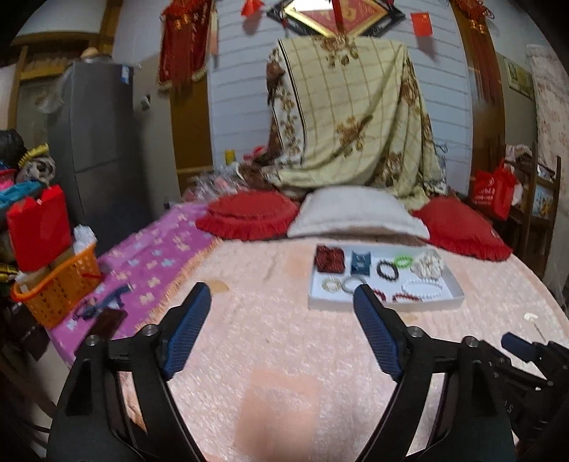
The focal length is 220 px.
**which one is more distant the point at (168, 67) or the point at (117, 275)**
point at (168, 67)

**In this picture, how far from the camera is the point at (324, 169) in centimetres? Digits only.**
109.8

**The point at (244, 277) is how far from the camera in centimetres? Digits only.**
50.0

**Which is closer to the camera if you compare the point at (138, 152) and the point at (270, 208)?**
point at (270, 208)

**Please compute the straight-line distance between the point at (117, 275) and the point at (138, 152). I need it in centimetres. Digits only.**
122.6

